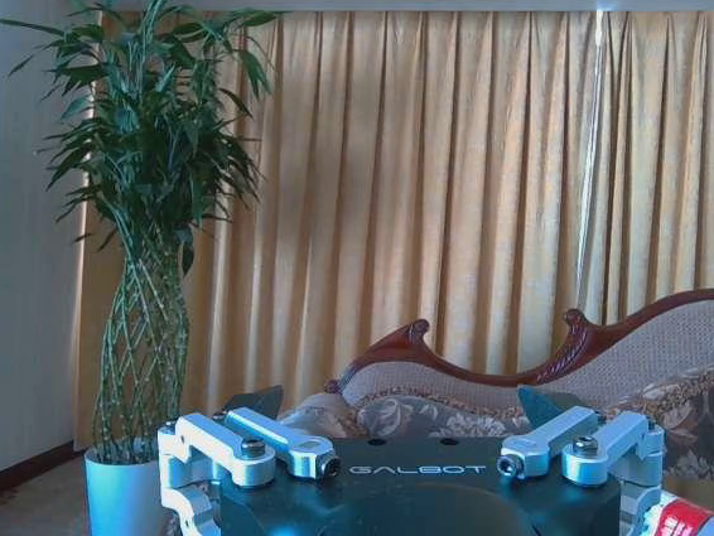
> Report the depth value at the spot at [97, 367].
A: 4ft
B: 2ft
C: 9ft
C
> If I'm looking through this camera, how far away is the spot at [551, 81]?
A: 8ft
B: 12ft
A
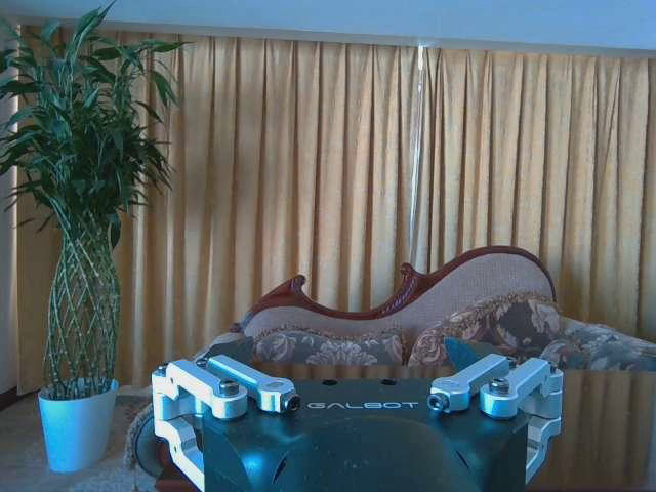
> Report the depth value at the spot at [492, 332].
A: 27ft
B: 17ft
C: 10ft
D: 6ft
D
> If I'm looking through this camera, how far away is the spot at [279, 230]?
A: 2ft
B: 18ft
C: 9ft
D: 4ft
C
